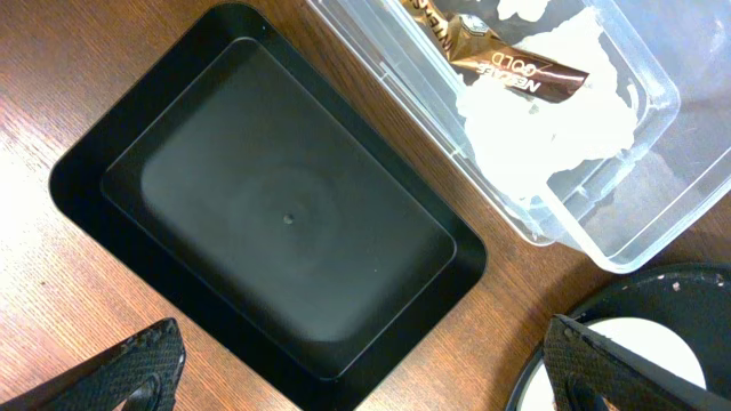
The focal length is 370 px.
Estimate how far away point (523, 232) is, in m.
0.325
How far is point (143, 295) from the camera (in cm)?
29.3
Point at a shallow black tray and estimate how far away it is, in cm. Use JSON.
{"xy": [232, 182], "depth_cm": 29.2}
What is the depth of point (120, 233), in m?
0.274
